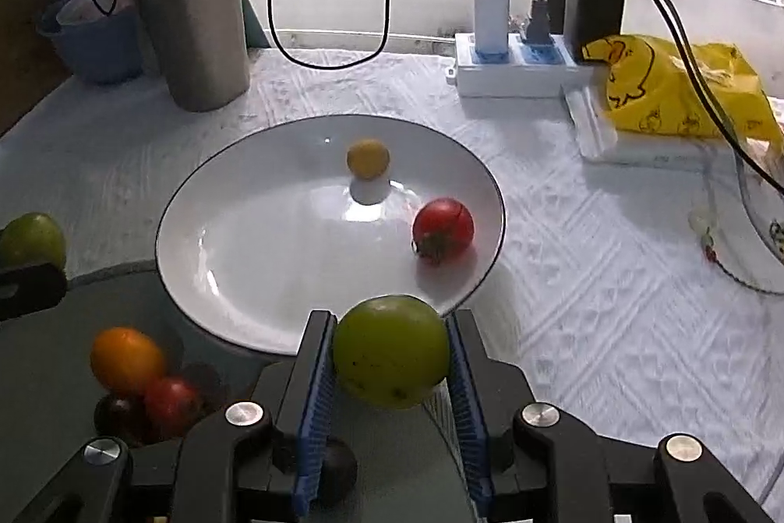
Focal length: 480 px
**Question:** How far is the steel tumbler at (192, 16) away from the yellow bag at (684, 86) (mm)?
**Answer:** Estimated: 347 millimetres.

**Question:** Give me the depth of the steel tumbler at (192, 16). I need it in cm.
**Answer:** Its depth is about 32.4 centimetres.

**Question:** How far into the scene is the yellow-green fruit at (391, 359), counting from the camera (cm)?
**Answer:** Approximately 10.5 centimetres.

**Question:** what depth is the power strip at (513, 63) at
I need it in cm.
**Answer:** About 35.4 centimetres from the camera.

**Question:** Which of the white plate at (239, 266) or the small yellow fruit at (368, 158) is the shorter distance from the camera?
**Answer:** Looks like the white plate.

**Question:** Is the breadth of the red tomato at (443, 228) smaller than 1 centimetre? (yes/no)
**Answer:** no

